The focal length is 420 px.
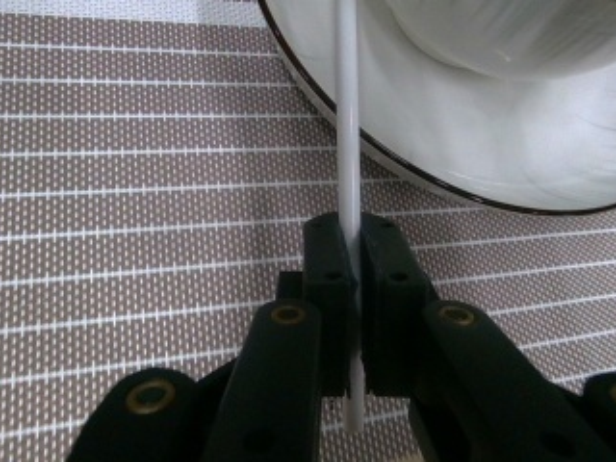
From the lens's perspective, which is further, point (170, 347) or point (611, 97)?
point (611, 97)

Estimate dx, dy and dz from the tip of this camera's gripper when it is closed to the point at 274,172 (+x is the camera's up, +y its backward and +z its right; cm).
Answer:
(2.6, -2.8, -1.9)

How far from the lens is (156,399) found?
0.06 meters

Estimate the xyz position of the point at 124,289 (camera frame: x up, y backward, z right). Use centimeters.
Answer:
(-1.7, -11.9, -5.3)

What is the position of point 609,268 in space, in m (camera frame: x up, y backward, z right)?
(-0.015, -0.164, 0.118)

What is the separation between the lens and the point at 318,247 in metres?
0.09

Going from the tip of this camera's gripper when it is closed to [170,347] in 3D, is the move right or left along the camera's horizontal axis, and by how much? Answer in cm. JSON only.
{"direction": "left", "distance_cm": 4.7}

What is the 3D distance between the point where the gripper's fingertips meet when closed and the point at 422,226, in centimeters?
4.9

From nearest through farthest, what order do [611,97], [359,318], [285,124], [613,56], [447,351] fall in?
[447,351] → [359,318] → [613,56] → [285,124] → [611,97]

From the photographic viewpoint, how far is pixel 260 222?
134 mm

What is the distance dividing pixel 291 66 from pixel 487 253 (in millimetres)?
95

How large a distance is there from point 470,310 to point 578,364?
0.353 feet

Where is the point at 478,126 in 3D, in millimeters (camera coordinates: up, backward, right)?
(42, -166, 68)

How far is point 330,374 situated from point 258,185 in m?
0.08

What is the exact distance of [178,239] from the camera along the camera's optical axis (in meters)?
0.13

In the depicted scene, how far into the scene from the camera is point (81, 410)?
0.356ft

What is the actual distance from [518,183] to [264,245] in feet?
0.32

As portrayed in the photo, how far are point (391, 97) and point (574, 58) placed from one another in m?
0.06

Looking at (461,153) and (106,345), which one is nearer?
(106,345)

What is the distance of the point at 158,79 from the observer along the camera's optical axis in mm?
140

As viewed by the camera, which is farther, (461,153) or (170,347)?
(461,153)

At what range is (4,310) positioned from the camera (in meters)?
0.11

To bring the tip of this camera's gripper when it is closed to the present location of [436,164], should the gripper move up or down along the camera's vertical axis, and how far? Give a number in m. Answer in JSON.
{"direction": "up", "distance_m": 0.031}

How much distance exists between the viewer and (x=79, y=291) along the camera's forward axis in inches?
4.58

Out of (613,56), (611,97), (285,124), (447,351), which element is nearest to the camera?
(447,351)

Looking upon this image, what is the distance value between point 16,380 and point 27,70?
0.09m

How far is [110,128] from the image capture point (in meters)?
0.13
